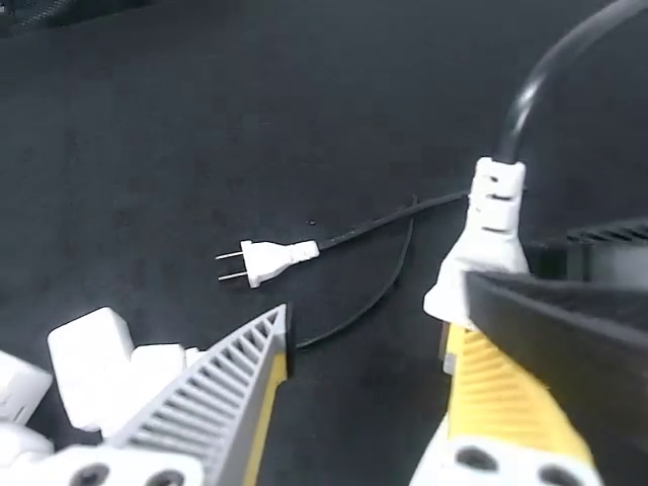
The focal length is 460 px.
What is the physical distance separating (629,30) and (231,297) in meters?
0.359

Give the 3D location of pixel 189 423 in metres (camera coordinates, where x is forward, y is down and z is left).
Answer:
(0.082, 0.033, 0.022)

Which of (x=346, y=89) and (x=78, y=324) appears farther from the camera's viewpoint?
(x=346, y=89)

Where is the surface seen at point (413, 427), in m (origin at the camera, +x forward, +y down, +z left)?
(0.208, 0.086, -0.045)

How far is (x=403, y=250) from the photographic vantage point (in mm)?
258

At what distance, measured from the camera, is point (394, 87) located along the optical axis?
333 millimetres

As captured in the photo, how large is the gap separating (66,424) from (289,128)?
216 millimetres

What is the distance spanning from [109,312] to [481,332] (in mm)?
187

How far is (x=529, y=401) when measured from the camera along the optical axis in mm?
83

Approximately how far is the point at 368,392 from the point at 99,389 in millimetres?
123

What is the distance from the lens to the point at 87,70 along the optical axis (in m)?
0.368

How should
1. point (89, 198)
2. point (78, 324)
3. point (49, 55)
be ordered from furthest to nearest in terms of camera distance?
point (49, 55) → point (89, 198) → point (78, 324)

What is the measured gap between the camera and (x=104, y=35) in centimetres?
39.2

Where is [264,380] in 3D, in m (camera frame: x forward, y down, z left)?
(0.102, 0.032, 0.011)

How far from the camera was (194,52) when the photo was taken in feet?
1.221

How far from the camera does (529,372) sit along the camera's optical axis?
0.302 ft

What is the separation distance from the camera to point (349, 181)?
0.945 ft

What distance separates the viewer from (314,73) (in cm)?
34.8

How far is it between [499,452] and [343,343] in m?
0.163

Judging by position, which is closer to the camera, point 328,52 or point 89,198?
point 89,198

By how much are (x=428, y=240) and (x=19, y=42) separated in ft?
1.270

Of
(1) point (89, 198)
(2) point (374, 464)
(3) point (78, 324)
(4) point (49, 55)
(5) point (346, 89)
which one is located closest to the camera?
(2) point (374, 464)

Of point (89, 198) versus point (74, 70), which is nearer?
point (89, 198)
